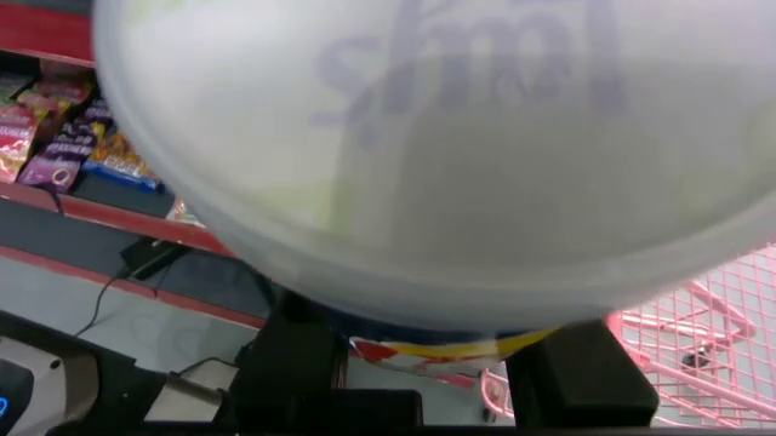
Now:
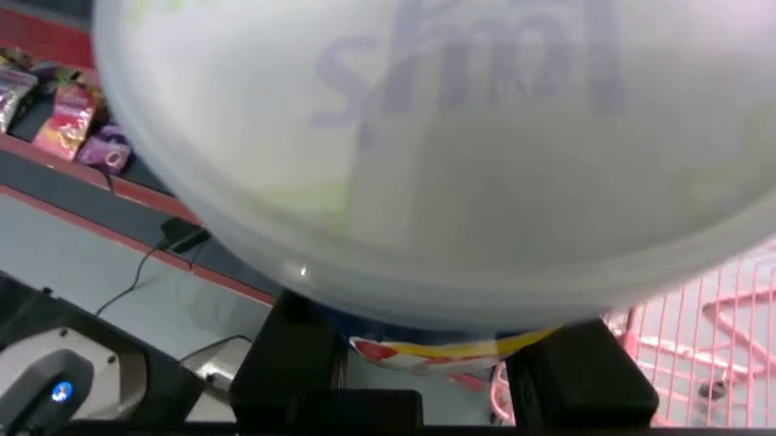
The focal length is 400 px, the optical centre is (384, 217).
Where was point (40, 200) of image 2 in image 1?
out of view
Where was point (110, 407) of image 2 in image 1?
[56, 416]
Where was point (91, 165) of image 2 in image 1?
[35, 185]
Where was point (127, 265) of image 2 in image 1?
[86, 300]
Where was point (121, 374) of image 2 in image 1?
[68, 380]
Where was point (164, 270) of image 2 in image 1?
[126, 300]
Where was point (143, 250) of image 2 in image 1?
[102, 280]
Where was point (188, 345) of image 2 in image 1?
hidden
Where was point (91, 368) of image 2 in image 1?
[30, 376]
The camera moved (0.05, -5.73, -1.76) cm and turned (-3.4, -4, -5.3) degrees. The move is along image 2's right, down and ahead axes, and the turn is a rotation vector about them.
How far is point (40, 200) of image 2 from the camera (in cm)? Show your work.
Match in image 1: out of view, so can't triangulate
Estimated depth ≈ 125.2 cm
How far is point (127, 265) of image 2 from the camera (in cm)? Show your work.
Match in image 1: (86, 300)
Lens distortion: small
Corrected for the turn = (86, 300) rotated by (3.4, 4, 5.3) degrees = (125, 247)
Parallax in y = 247 − 265 = -18 px
Pixels from centre = 247 − 217 = 30 px
Depth = (focal length × move down − pixels from centre × move ahead) ÷ parallax = (400 × (-5.73) − 30 × (-1.76)) ÷ (-18) = (-2292 − (-52.8)) ÷ (-18) = -2239.2 ÷ (-18) = 124.4 cm
